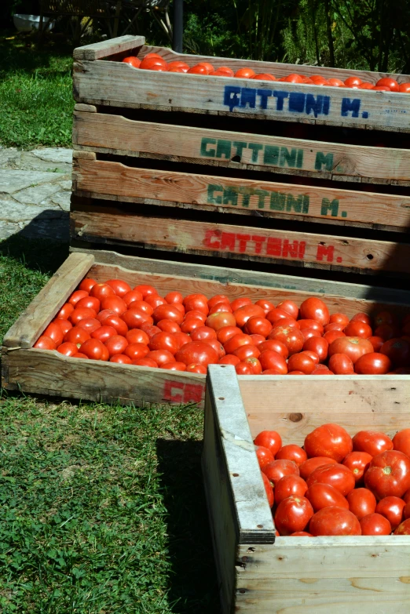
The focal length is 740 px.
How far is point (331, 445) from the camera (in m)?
2.805
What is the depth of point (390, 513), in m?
2.514
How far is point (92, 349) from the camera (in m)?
3.562
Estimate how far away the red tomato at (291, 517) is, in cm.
242.2
